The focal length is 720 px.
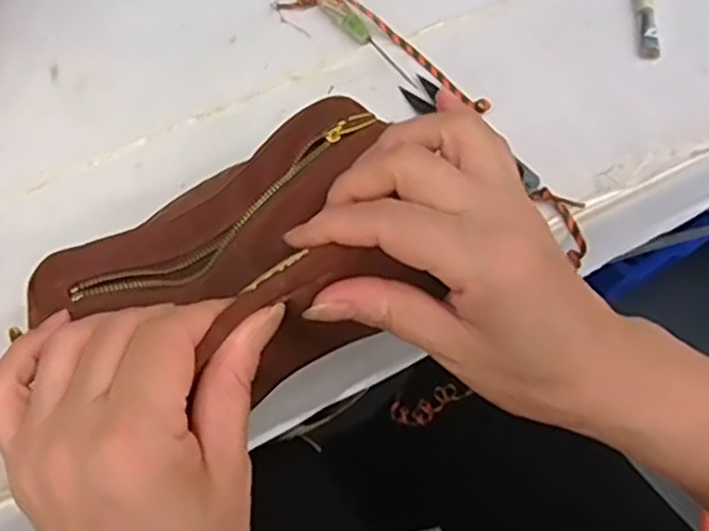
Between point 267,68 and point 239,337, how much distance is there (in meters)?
0.24

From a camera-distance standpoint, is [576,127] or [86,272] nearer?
[86,272]

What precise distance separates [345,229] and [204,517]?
108mm

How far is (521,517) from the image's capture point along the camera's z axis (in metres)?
0.53

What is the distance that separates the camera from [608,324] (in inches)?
10.95

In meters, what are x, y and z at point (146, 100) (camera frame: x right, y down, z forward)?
(-0.127, -0.100, 0.424)

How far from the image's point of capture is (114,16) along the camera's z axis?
0.45m

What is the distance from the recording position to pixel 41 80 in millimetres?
423

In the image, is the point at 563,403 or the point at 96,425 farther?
the point at 563,403

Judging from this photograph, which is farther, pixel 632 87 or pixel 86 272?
pixel 632 87

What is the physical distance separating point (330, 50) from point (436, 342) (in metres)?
0.24

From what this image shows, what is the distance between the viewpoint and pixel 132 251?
12.51 inches

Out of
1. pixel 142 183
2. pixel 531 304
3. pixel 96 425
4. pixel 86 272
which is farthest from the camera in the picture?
pixel 142 183

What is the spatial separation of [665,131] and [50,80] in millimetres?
365

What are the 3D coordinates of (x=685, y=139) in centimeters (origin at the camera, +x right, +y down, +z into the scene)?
(18.6, -7.2, 42.0)

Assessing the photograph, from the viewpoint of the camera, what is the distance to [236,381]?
0.25 metres

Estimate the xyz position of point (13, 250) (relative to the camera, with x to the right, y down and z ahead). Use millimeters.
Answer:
(-184, -8, 376)

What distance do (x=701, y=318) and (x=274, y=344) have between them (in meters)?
1.07

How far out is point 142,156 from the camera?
0.40 metres

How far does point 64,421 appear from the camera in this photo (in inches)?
8.89

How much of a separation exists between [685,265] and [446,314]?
107.5cm

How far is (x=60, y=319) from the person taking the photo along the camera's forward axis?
0.26 metres

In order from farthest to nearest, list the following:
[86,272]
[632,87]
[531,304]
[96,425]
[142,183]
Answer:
[632,87] → [142,183] → [86,272] → [531,304] → [96,425]
